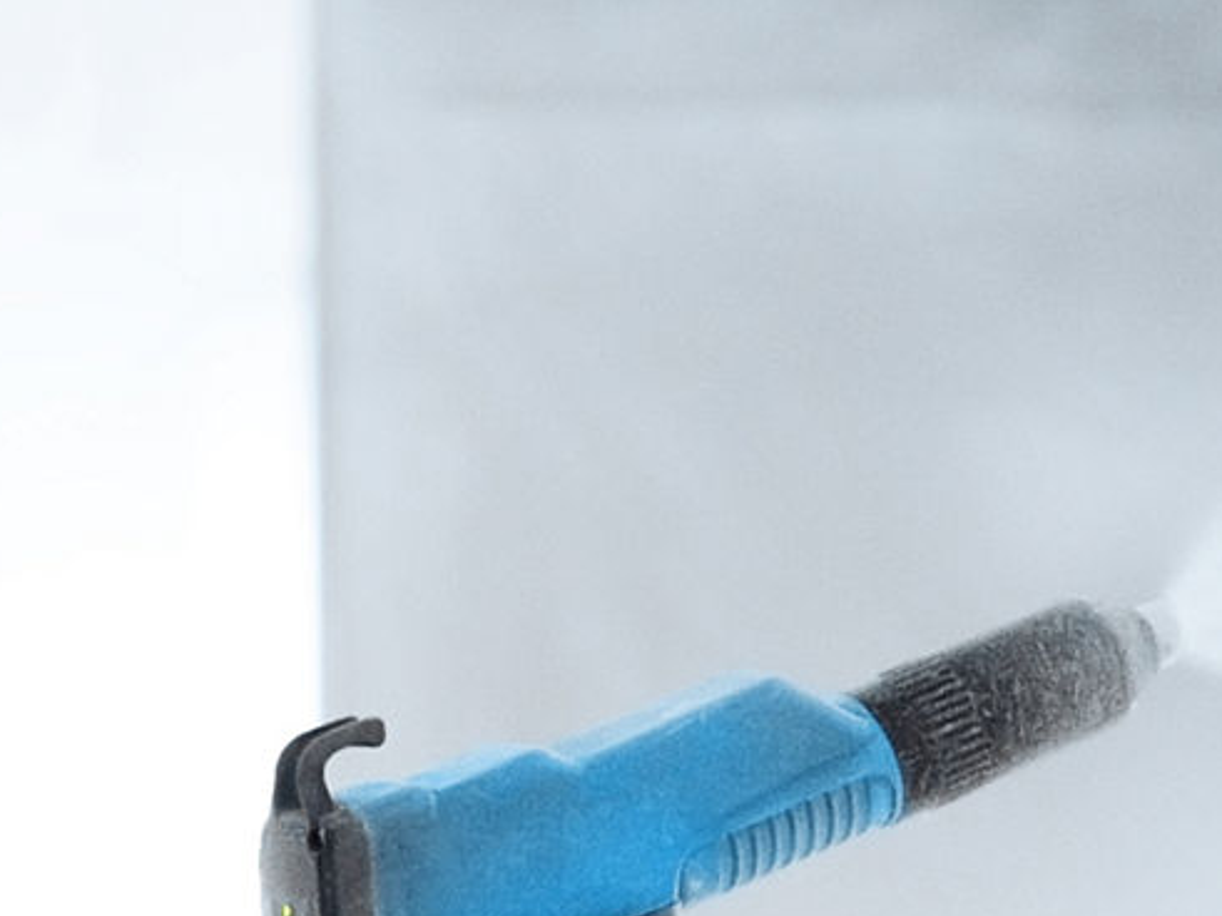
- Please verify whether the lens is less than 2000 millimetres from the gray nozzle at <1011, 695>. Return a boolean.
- true
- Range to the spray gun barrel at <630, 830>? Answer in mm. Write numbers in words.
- eight hundred ninety-seven millimetres
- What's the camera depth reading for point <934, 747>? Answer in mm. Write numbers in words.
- nine hundred forty-six millimetres
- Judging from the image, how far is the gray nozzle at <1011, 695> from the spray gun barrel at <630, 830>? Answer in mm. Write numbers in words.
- one hundred nineteen millimetres
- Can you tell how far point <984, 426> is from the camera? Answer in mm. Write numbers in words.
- one thousand two hundred sixty millimetres
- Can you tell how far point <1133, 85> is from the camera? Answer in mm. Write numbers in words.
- one thousand two hundred fifty-four millimetres
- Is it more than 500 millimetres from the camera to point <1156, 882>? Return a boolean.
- true
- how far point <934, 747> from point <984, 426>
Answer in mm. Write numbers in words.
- three hundred thirty-two millimetres
